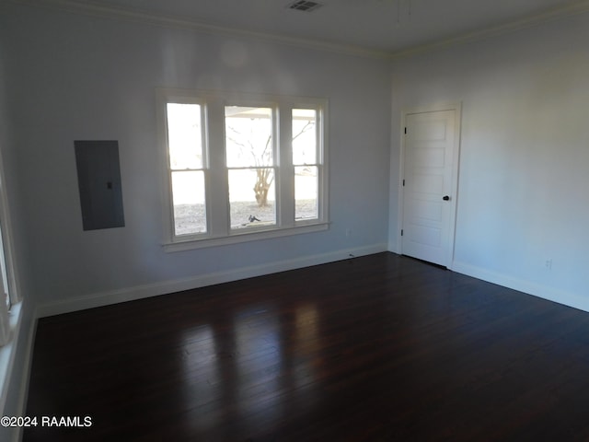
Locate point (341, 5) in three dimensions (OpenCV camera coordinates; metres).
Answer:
(0.46, -2.10, 3.72)

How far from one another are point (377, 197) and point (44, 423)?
4882mm

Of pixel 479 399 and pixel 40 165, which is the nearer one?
pixel 479 399

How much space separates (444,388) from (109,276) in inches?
133

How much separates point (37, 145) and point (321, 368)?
3.27 metres

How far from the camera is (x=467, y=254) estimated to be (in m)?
4.99

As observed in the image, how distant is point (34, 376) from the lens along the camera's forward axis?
2.79 meters

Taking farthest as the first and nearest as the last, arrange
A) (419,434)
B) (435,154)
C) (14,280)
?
(435,154)
(14,280)
(419,434)

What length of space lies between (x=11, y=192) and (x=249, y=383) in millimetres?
2386

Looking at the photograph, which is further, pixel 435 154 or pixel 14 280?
pixel 435 154

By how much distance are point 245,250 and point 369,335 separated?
6.82 feet

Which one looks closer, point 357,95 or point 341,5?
point 341,5

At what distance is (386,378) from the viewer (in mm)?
2750

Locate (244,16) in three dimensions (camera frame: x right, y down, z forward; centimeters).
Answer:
(-53, -214, 400)

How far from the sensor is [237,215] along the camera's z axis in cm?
483

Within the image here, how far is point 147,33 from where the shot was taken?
3955 millimetres

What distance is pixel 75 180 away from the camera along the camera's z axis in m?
3.79

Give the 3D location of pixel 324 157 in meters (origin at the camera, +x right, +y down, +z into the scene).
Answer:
(0.42, -0.89, 5.32)

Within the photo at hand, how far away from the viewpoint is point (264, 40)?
4.62m

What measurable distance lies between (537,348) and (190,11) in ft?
14.6

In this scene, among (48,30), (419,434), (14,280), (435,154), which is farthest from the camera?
(435,154)

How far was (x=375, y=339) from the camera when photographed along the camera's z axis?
3328 mm

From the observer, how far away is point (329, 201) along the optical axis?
547cm
